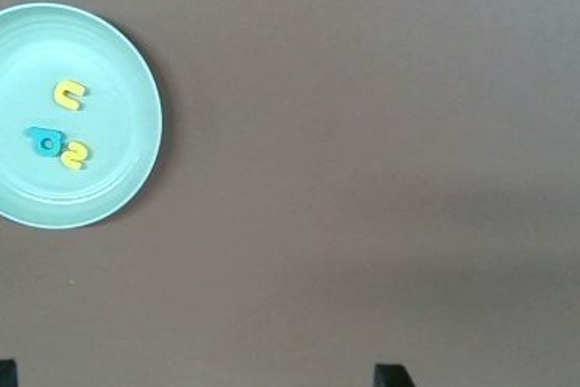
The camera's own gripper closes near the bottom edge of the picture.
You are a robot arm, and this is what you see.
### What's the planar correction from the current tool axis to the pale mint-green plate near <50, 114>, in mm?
left: 158, then up: 53

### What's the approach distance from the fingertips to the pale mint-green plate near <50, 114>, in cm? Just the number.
39.2

